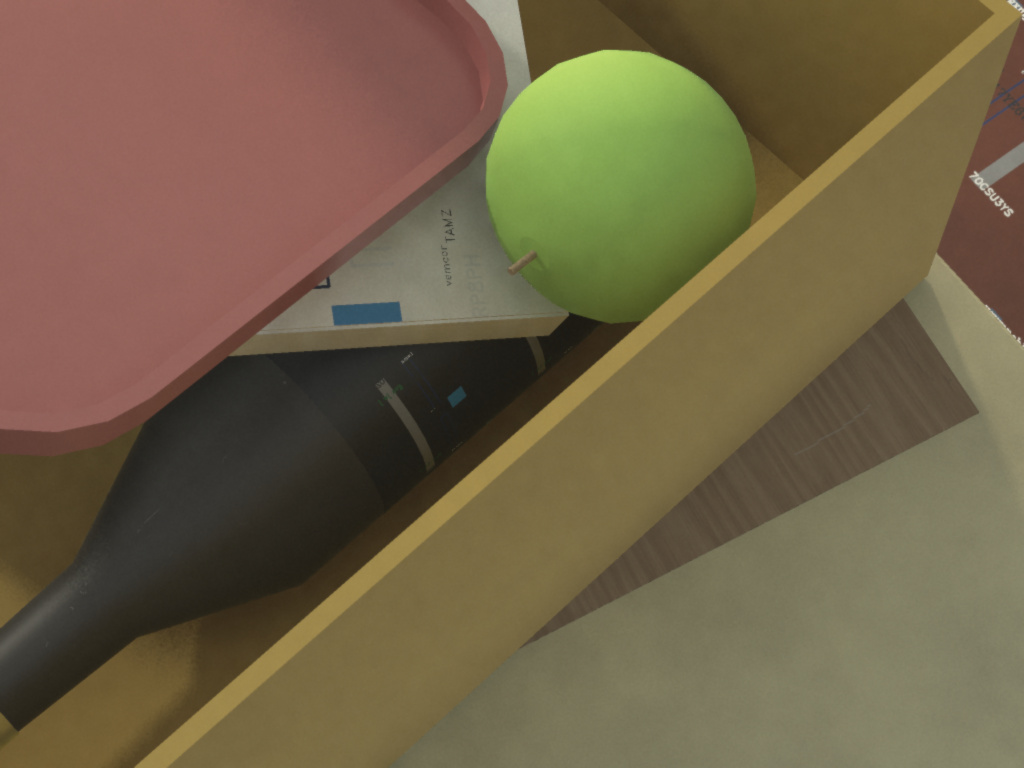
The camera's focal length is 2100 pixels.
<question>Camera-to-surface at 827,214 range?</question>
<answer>0.608 meters</answer>
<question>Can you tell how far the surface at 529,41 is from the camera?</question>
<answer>0.804 meters</answer>
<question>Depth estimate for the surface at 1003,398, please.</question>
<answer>0.746 meters</answer>
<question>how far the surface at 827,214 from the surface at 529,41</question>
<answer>0.228 meters</answer>
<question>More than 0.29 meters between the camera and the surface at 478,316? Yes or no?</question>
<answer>yes</answer>
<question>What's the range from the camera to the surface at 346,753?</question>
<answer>0.644 meters</answer>
